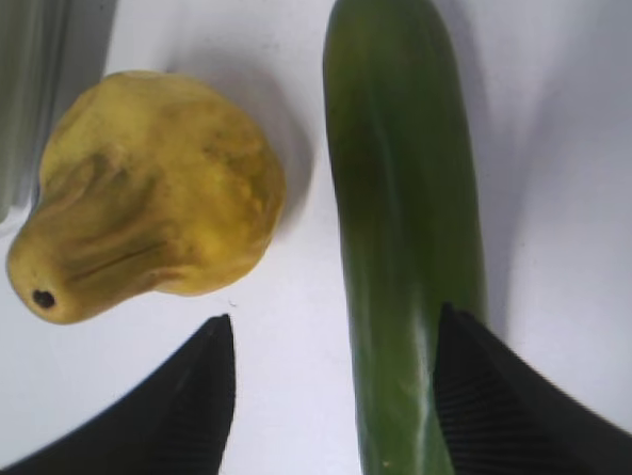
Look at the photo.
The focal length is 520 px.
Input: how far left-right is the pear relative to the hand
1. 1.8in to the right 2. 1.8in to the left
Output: 2.
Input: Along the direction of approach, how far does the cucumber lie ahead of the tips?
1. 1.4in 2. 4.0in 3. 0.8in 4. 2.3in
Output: 1.
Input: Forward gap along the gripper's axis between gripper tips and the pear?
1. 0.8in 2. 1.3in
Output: 2.
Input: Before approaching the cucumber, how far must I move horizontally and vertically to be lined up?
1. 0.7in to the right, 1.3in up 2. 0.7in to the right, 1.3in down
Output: 1.
